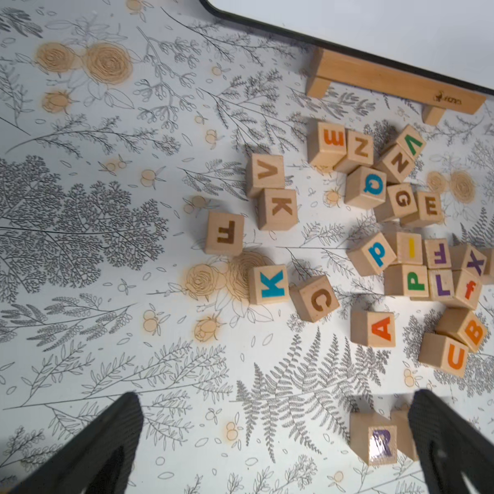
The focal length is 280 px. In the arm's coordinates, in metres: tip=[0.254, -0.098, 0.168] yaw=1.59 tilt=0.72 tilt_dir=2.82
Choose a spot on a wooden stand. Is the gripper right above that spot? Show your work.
Wooden stand: at (333, 66)
Where the gripper would land: (221, 344)
Offset right in the image ~ 0.085 m
Offset up in the image ~ 0.231 m
Image right, in the arm's axes = (cos(yaw), sin(yaw)) = (cos(1.59), sin(1.59)) = (-0.019, 1.000)
Image up, in the arm's axes = (-sin(yaw), cos(yaw)) = (-1.000, -0.019)
Move = offset right * image right + offset up * image up = 0.085 * (-0.019, 1.000) + 0.231 * (-1.000, -0.019) = (-0.233, 0.081) m
New position = tip + move = (0.254, -0.098) + (-0.233, 0.081) = (0.021, -0.017) m
Length of the move = sqrt((-0.233)**2 + 0.081**2) = 0.247 m
Lined up (within 0.02 m)? 0.247 >= 0.02, so no
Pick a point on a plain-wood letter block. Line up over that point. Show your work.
Plain-wood letter block: at (226, 225)
Where the gripper would land: (221, 344)
Offset right in the image ~ -0.003 m
Offset up in the image ~ 0.091 m
Image right, in the arm's axes = (cos(yaw), sin(yaw)) = (cos(1.59), sin(1.59)) = (-0.019, 1.000)
Image up, in the arm's axes = (-sin(yaw), cos(yaw)) = (-1.000, -0.019)
Move = offset right * image right + offset up * image up = -0.003 * (-0.019, 1.000) + 0.091 * (-1.000, -0.019) = (-0.091, -0.005) m
New position = tip + move = (0.254, -0.098) + (-0.091, -0.005) = (0.163, -0.103) m
Length of the move = sqrt((-0.091)**2 + (-0.005)**2) = 0.091 m
Lined up already (within 0.02 m)? 0.091 >= 0.02, so no
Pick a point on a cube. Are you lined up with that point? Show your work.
Cube: at (366, 180)
Where the gripper would land: (221, 344)
Offset right in the image ~ 0.132 m
Offset up in the image ~ 0.143 m
Image right, in the arm's axes = (cos(yaw), sin(yaw)) = (cos(1.59), sin(1.59)) = (-0.019, 1.000)
Image up, in the arm's axes = (-sin(yaw), cos(yaw)) = (-1.000, -0.019)
Move = offset right * image right + offset up * image up = 0.132 * (-0.019, 1.000) + 0.143 * (-1.000, -0.019) = (-0.146, 0.129) m
New position = tip + move = (0.254, -0.098) + (-0.146, 0.129) = (0.108, 0.031) m
Length of the move = sqrt((-0.146)**2 + 0.129**2) = 0.195 m
Lined up (within 0.02 m)? 0.195 >= 0.02, so no
